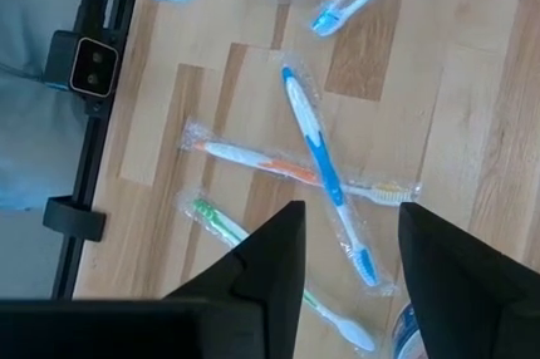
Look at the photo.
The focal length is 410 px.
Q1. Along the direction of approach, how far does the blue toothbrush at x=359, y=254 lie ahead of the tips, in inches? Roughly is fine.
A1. around 7 inches

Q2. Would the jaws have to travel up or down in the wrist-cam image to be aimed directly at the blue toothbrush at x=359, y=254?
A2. down

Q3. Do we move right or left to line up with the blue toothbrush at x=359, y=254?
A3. right

